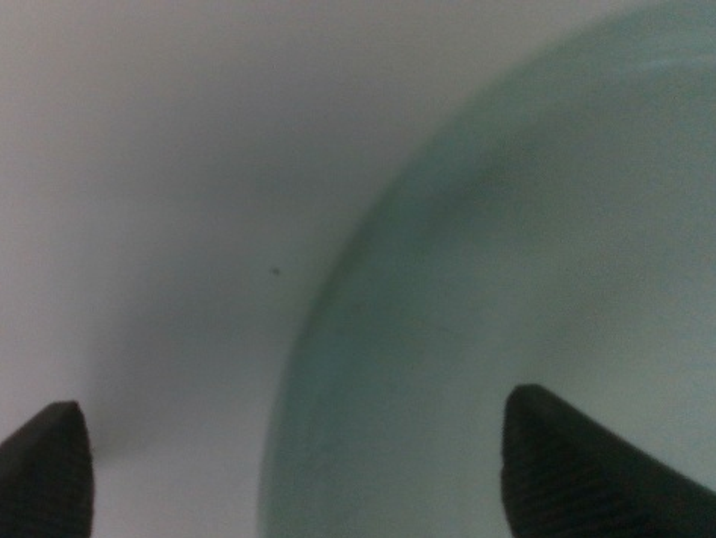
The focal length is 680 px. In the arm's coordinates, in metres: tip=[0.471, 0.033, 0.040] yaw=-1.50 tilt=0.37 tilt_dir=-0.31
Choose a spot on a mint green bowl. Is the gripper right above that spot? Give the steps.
Mint green bowl: pixel (554, 259)
Where the gripper would land: (298, 424)
Offset right in the image ≈ 0.052 m
Offset up in the image ≈ 0.028 m
Image right, in the arm's axes = (cos(yaw), sin(yaw)) = (cos(-1.50), sin(-1.50)) = (0.071, -0.997)
Image up, in the arm's axes = (-sin(yaw), cos(yaw)) = (0.997, 0.071)
Move = offset right * image right + offset up * image up = 0.052 * (0.071, -0.997) + 0.028 * (0.997, 0.071) = (0.032, -0.050) m
Goal = tip + move = (0.471, 0.033) + (0.032, -0.050) = (0.503, -0.017) m
Length of the move = sqrt(0.032^2 + (-0.050)^2) = 0.059 m
Lined up (within 0.02 m)? 0.059 >= 0.02, so no
